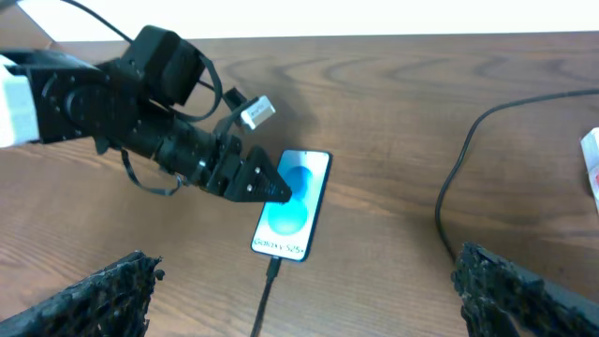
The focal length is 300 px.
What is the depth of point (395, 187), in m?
0.398
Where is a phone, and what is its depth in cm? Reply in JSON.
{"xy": [284, 234], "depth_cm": 39.1}
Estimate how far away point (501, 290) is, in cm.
7.3
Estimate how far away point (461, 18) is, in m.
0.491
